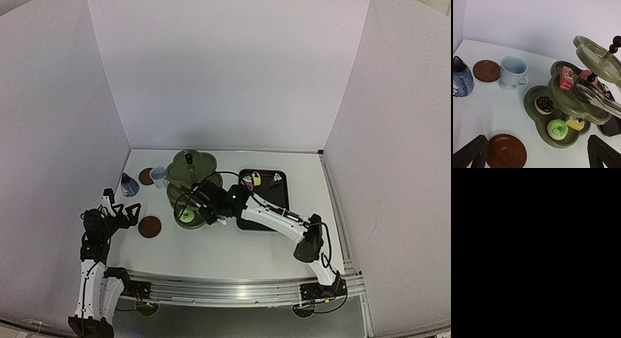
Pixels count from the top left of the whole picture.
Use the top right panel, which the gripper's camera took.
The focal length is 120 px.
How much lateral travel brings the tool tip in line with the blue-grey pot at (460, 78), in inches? 8.2in left
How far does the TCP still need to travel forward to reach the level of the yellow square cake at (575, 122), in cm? approx. 22.2cm
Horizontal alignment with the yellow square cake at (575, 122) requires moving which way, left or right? right
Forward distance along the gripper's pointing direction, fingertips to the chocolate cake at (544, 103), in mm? approx. 262mm
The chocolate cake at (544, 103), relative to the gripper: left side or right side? right
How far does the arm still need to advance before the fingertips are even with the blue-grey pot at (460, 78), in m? approx. 0.192m
